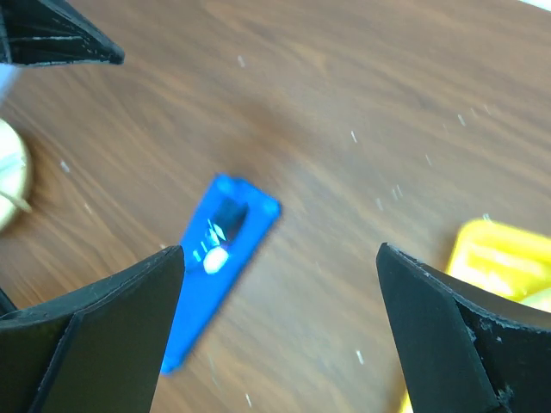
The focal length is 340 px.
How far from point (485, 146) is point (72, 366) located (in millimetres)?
395

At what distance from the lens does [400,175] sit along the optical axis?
1.226ft

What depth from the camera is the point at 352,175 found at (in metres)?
0.39

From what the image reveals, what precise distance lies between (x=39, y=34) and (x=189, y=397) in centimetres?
39.5

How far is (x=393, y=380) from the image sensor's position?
34.7cm

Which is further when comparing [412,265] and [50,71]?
[50,71]

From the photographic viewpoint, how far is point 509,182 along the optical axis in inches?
13.46

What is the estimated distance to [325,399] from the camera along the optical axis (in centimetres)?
36.3

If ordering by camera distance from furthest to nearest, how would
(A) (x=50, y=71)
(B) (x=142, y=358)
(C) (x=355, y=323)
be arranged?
(A) (x=50, y=71) > (C) (x=355, y=323) > (B) (x=142, y=358)

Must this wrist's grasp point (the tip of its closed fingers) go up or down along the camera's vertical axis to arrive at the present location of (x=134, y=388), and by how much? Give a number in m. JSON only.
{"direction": "down", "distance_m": 0.035}

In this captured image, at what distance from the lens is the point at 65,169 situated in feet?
1.69

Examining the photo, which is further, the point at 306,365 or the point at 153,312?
the point at 306,365

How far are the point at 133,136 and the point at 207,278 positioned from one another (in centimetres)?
24.1

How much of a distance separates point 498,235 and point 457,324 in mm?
257

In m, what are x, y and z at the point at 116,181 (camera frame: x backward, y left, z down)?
(-0.483, 0.238, -0.043)

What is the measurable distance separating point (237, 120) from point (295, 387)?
33.1 cm

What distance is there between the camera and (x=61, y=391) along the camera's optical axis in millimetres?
69

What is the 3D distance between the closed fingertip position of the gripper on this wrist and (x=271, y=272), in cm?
25.6

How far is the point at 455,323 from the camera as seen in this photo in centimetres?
8.3

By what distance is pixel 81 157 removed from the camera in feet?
1.67

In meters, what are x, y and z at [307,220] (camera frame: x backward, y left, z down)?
(-0.396, -0.030, 0.010)

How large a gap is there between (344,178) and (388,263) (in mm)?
264

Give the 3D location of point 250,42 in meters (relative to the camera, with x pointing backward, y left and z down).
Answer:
(-0.452, 0.042, -0.227)

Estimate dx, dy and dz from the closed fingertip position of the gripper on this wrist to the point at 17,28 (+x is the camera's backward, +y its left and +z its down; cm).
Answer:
(-8.7, 18.6, -14.7)

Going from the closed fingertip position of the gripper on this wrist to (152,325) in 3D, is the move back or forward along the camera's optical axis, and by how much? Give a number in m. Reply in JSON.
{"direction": "back", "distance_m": 0.035}

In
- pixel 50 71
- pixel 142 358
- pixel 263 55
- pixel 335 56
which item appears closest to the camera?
pixel 142 358
